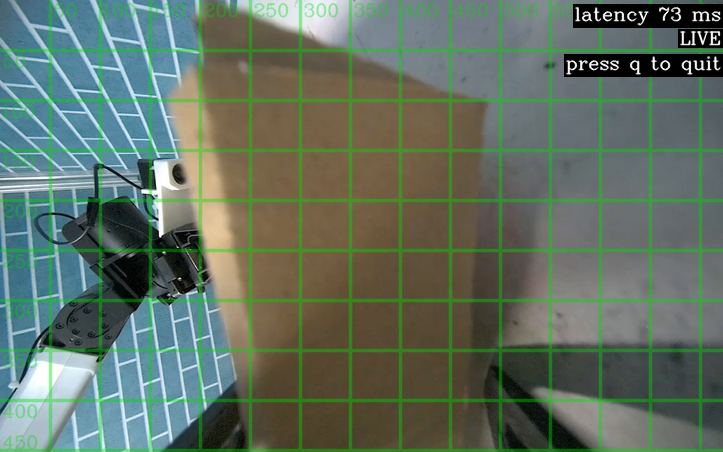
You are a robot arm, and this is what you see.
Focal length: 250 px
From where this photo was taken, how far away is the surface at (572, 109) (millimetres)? 66
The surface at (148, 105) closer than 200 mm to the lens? No
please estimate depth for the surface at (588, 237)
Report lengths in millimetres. 67
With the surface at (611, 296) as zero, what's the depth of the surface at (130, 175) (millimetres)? 669
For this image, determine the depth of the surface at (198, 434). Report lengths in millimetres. 66
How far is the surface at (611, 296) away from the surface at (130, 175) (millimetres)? 1019
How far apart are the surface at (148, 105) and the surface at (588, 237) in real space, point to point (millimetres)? 746
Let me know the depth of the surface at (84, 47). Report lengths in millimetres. 403
